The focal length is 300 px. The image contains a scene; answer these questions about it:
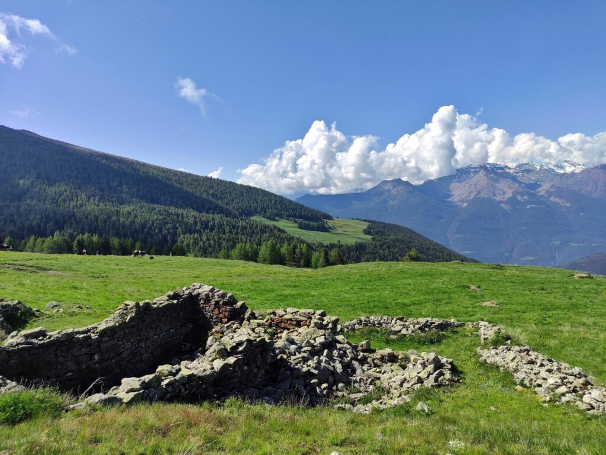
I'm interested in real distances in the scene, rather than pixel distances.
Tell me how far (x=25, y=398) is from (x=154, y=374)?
3.42 metres

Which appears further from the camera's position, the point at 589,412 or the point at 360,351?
the point at 360,351

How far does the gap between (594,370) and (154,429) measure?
2141cm

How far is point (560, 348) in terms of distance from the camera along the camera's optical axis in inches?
743

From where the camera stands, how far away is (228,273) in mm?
58906

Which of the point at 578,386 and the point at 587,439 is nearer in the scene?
the point at 587,439

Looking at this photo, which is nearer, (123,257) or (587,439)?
(587,439)

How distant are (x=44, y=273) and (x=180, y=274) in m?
19.0

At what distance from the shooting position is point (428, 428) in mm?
9273

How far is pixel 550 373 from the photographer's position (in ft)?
46.3

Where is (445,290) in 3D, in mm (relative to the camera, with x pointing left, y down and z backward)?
(-17214, 7627, -35688)

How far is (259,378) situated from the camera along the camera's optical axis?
13.5 metres

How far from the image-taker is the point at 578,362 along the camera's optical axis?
55.4ft

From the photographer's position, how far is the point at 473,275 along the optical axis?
147 ft

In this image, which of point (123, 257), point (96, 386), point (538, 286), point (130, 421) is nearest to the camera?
point (130, 421)

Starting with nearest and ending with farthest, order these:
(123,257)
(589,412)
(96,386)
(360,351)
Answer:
1. (589,412)
2. (96,386)
3. (360,351)
4. (123,257)

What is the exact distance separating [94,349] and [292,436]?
11015mm

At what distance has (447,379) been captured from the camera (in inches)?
571

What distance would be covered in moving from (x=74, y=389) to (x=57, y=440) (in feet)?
28.0

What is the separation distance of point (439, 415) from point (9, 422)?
1293cm

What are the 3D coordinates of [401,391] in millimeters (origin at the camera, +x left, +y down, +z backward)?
(-4458, 7417, -13406)

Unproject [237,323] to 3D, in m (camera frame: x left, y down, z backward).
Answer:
(4.40, 6.39, -19.75)

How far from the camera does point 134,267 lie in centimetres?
5834
